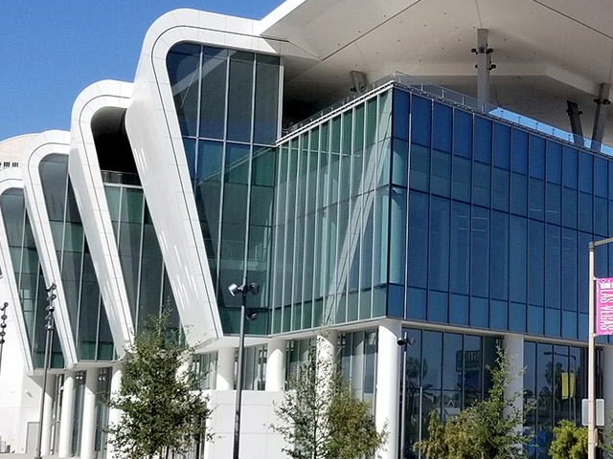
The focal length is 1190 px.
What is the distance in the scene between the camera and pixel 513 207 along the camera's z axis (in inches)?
1762

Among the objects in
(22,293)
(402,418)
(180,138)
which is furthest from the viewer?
(22,293)

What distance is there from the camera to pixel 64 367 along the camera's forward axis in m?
68.7

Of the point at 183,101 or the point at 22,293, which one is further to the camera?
the point at 22,293

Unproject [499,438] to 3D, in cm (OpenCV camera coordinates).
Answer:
(596, 652, 3677)

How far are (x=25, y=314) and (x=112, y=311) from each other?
613 inches

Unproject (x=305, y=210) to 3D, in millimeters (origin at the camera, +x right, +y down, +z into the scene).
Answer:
(-22, -729, 46863)

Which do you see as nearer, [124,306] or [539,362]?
[539,362]

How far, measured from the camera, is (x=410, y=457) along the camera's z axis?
4186 centimetres

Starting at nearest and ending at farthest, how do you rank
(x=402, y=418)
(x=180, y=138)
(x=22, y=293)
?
1. (x=402, y=418)
2. (x=180, y=138)
3. (x=22, y=293)

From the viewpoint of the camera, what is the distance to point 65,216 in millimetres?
62857

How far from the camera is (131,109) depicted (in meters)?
52.7

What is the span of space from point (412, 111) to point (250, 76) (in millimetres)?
10131

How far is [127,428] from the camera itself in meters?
29.9

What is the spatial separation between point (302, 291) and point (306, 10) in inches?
421

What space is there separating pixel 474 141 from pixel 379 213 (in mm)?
5275

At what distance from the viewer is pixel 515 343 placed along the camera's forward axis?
44925mm

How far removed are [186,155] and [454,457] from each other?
714 inches

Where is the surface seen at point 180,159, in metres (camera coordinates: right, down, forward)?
(-4.94, -2.83, 49.25)

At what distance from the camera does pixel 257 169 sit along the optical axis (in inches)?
1965

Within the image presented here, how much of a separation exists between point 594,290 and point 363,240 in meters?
10.6

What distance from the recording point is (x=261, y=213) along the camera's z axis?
4954 cm

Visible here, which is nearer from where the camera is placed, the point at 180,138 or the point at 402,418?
the point at 402,418
